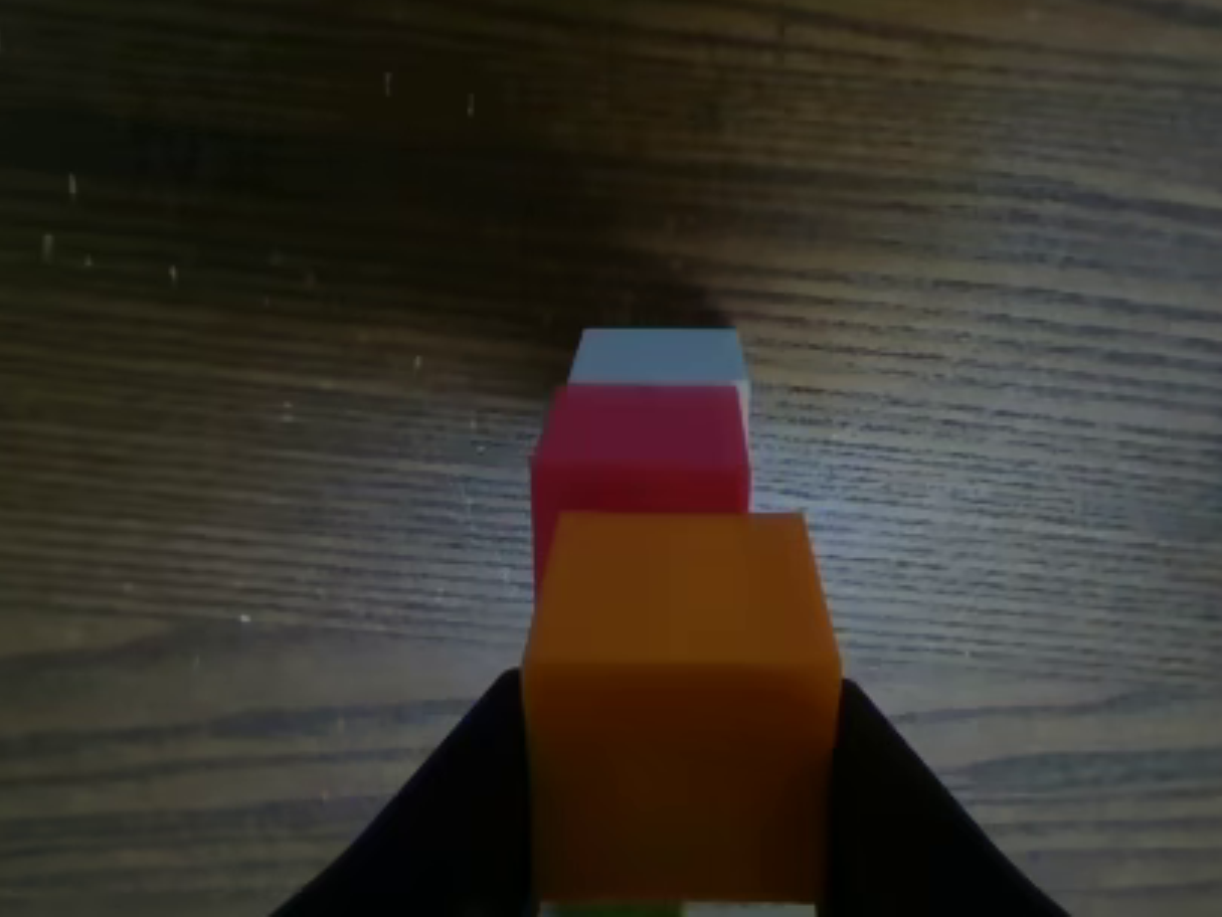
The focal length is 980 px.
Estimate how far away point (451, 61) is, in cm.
15.0
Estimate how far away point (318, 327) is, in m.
0.163
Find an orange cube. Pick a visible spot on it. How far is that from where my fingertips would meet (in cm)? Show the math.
Where the fingertips would meet: at (669, 738), depth ≈ 9.6 cm
Orange cube: at (683, 662), depth ≈ 8.1 cm
Ahead = object depth - fingertip depth = 8.1 - 9.6 = -1.5 cm
Right of the fingertips ≈ 0.1 cm
Down from the fingertips ≈ -1.2 cm
Distance = √(ahead² + right² + down²) = √((-1.5)² + 0.1² + (-1.2)²) = 1.9 cm
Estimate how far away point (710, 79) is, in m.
0.150
